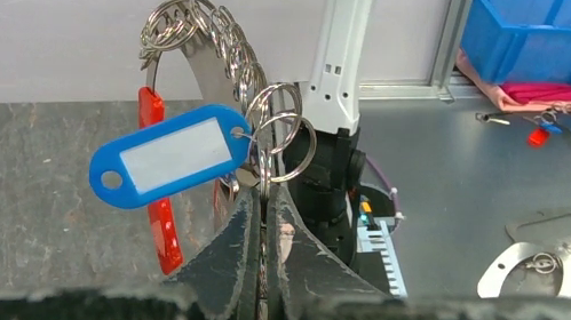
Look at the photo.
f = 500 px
Does the blue key tag seen at (183, 151) have a width larger than 1 centimeter? True or false? True
I'd like the distance from the camera to the blue key tag seen at (183, 151). 14.3 centimeters
What is the maximum extent of the blue key tag seen at (183, 151)? 4.8 centimeters
